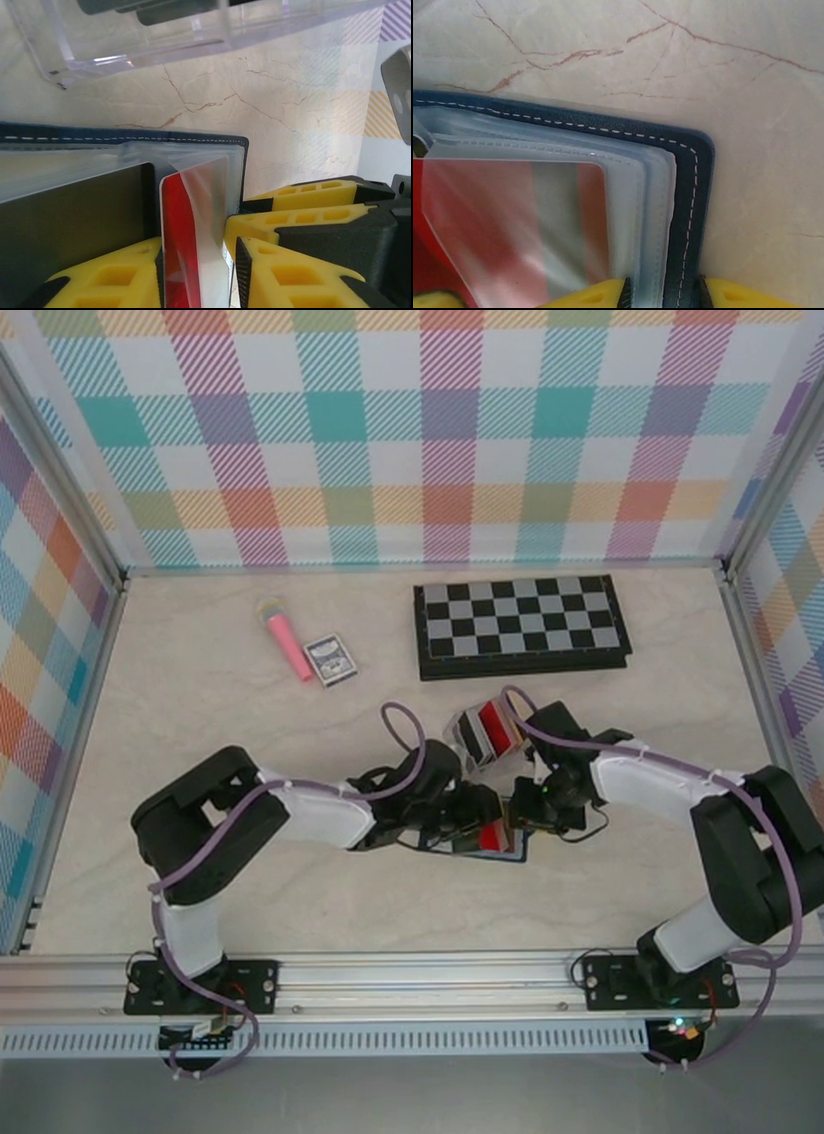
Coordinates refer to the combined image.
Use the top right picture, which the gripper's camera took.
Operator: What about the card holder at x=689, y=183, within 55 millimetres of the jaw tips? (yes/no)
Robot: Yes.
